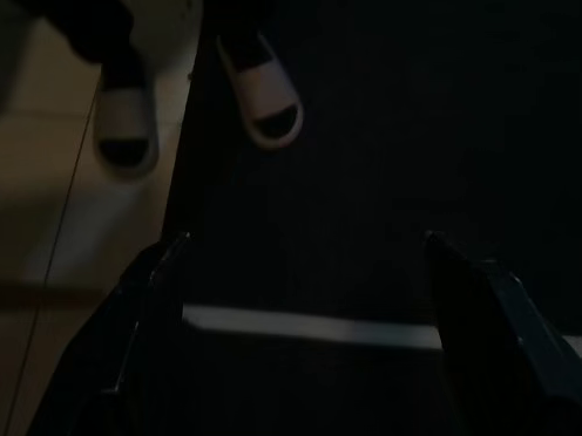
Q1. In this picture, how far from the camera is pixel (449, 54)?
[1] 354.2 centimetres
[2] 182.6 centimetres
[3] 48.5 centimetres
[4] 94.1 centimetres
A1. [4]

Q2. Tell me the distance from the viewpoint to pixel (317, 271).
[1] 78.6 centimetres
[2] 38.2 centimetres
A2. [1]

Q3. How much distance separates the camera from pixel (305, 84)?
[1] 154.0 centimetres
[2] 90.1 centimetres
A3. [2]

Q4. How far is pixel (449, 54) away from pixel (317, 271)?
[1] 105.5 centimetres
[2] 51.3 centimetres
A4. [2]

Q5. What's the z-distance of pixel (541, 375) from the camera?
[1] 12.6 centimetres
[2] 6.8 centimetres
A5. [2]

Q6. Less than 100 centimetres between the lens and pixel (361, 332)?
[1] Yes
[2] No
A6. [1]

